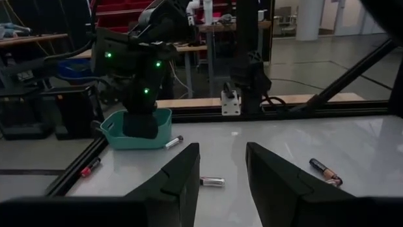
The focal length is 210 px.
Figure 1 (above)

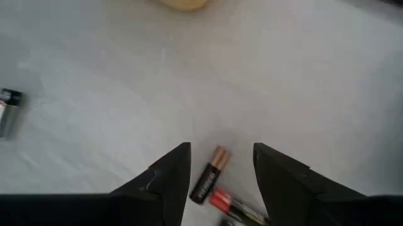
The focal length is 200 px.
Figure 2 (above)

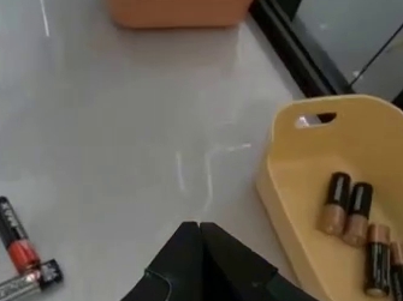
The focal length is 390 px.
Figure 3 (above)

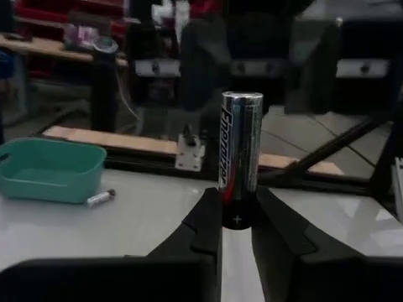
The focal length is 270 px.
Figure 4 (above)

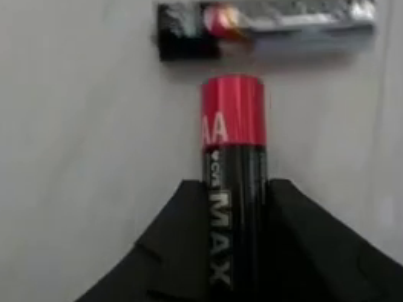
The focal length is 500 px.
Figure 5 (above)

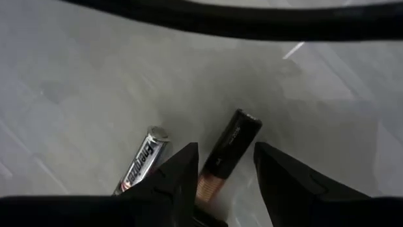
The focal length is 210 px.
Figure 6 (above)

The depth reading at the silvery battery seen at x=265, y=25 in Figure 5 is 4.1 in.
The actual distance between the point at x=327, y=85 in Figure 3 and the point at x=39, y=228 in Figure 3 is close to 10.4 in.
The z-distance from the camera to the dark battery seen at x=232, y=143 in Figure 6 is 3.6 in.
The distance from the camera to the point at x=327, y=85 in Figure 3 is 14.0 in.
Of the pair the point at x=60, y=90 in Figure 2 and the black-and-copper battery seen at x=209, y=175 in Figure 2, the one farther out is the point at x=60, y=90 in Figure 2.
